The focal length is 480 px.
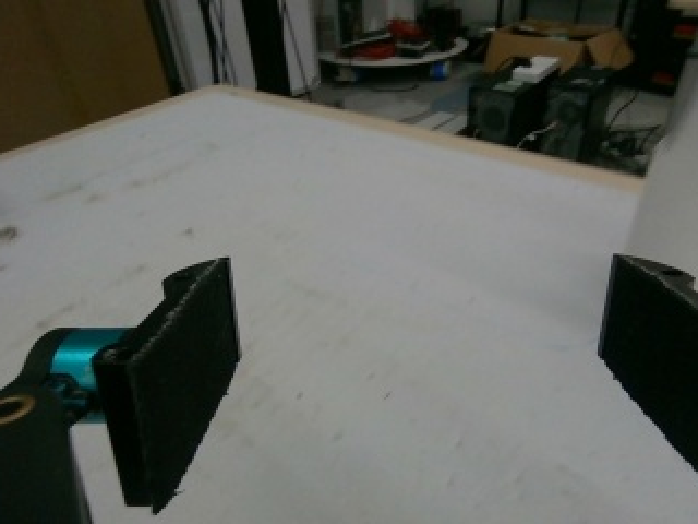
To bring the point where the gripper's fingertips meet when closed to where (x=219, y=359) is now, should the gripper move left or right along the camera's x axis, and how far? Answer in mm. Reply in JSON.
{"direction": "left", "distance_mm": 38}

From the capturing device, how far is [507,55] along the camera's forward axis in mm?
2383

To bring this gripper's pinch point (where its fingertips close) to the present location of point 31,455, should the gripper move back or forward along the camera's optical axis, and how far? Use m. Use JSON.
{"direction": "back", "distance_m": 0.059}

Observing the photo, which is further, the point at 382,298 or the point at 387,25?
the point at 387,25

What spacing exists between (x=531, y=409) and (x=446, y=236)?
0.151 meters

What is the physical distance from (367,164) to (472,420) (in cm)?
28.6

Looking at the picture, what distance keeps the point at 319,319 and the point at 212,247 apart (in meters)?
0.120

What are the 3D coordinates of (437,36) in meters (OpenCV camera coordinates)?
(0.522, -1.330, 2.761)

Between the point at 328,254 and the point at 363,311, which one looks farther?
the point at 328,254

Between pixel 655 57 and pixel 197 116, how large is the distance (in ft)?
8.293

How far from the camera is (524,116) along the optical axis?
60.91 inches

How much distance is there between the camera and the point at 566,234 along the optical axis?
33.2cm

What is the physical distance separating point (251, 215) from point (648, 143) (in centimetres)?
199.0

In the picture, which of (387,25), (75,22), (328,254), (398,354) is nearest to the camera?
(398,354)

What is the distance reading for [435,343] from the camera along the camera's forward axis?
0.855 ft

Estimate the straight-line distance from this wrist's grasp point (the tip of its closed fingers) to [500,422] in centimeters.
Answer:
13.8

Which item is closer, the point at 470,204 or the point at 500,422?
the point at 500,422

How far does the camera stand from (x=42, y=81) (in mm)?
1597

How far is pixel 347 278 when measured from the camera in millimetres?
313

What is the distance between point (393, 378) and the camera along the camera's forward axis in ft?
0.800

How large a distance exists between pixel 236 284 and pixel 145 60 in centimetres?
184.1

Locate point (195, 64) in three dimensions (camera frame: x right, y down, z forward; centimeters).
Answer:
(-63.0, -81.2, 196.6)

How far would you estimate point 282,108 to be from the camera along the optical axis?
23.88 inches

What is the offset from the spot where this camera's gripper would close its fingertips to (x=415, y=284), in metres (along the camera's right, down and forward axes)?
(0.029, 0.008, 0.190)

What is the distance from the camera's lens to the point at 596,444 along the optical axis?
0.205m

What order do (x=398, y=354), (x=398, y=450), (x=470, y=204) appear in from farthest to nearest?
(x=470, y=204), (x=398, y=354), (x=398, y=450)

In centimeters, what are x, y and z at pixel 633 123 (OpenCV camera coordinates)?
(126.9, -61.8, 204.8)
